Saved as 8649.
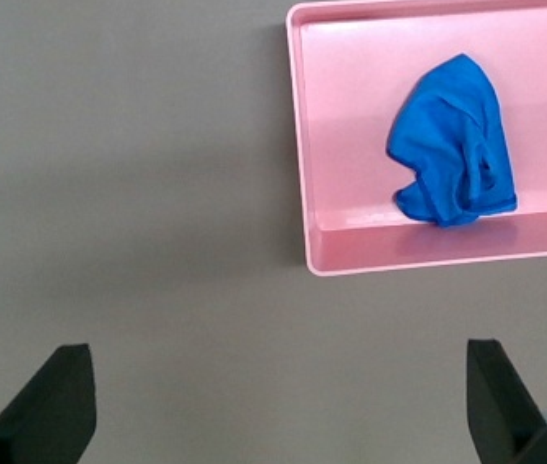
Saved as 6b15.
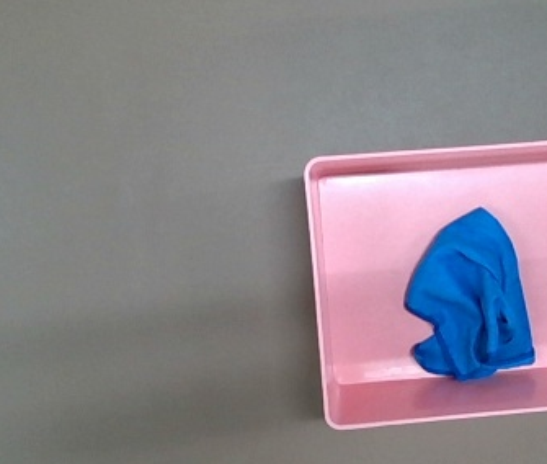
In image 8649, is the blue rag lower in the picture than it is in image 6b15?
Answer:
no
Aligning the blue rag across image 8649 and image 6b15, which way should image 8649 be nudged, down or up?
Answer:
down
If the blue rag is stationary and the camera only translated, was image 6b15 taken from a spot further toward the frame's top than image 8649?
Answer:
yes
